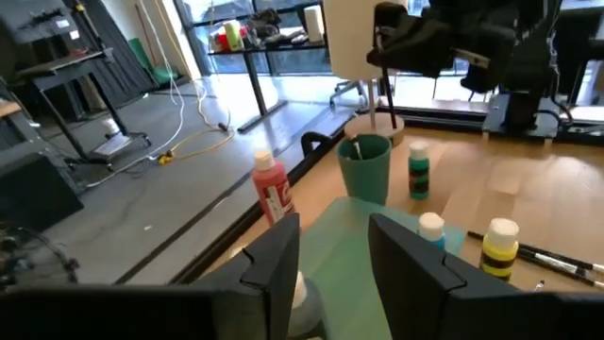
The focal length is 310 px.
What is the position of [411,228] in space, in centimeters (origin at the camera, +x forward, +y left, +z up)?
(38.4, -13.4, -6.9)

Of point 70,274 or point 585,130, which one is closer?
point 585,130

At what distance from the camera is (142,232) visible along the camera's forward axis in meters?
2.005

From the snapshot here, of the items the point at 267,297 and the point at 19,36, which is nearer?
the point at 267,297

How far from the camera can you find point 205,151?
2838 millimetres

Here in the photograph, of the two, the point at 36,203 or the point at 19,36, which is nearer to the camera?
the point at 36,203

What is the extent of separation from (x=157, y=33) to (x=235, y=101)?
1.849 m

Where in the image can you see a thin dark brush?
(388,90)

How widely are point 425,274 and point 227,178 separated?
2397 mm

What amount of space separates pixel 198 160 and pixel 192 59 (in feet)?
8.839

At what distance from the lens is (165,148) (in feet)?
10.070

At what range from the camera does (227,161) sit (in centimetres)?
260.1

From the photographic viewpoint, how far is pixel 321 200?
0.582 m

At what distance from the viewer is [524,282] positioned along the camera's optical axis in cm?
37.3

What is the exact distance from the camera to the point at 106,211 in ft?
7.589

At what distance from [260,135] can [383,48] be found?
2.637 m

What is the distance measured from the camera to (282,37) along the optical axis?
2.404 metres

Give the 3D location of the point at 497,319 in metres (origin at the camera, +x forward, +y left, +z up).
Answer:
(0.044, -0.028, -0.021)
